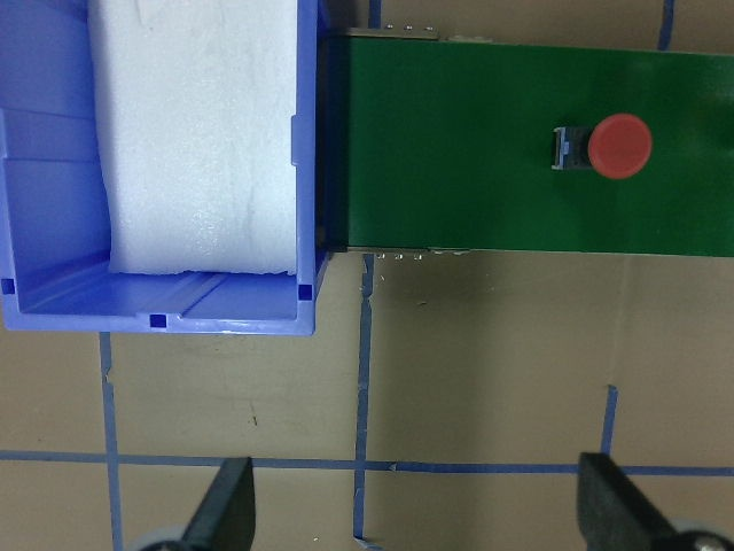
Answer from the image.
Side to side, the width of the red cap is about 39 millimetres.
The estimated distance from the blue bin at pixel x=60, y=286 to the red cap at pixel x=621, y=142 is 393 millimetres.
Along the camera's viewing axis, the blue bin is 382 millimetres out.
